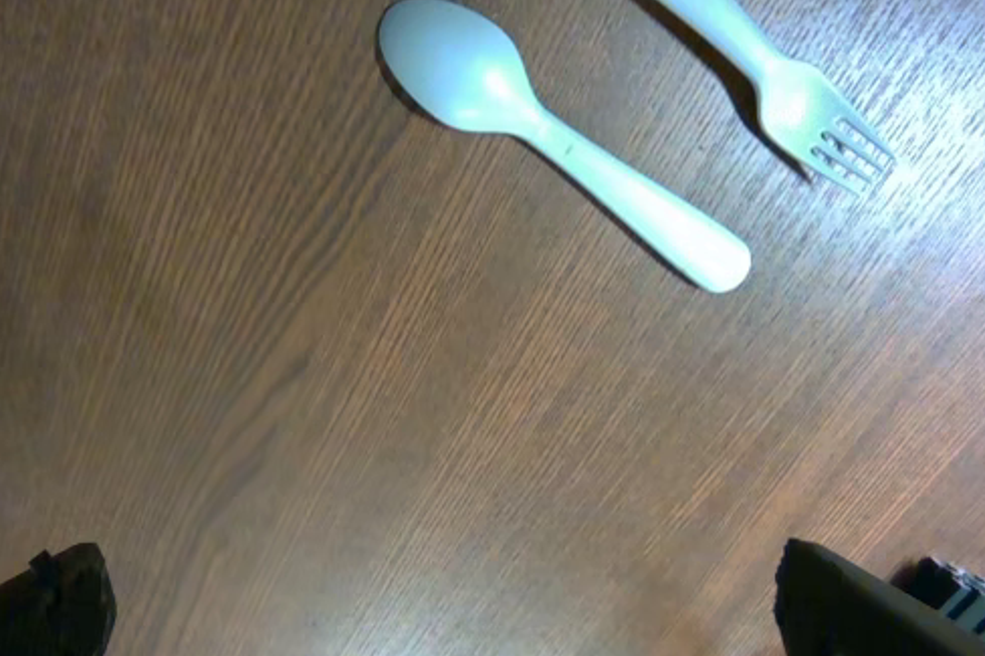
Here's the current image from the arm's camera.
If the pale fork @ (776, 81) had been mistakenly moved to exactly where the pale spoon @ (566, 144) is, which way would it need to go back in the image, left or right?
(1) left
(2) right
-> 2
Suppose a coordinate system puts the pale spoon @ (566, 144) at a lower x than the pale fork @ (776, 81). Toward which image side, left or right, does x increase?
(1) right
(2) left
-> 1
